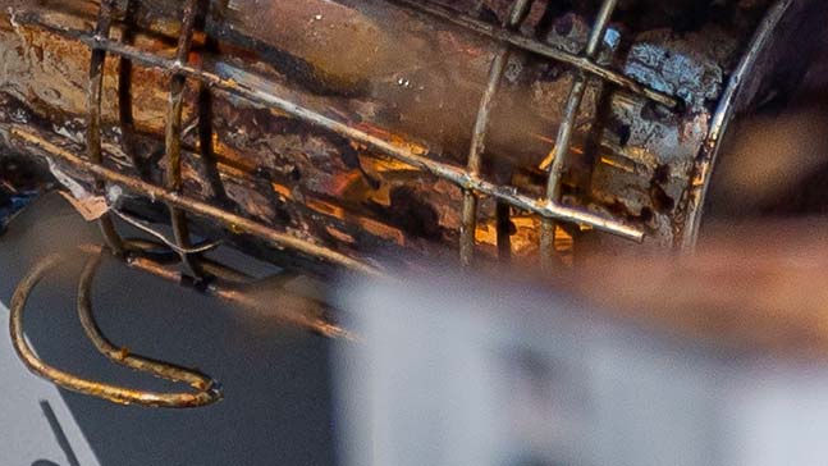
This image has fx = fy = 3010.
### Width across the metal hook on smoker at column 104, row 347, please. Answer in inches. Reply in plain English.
That'd be about 1.1 inches.

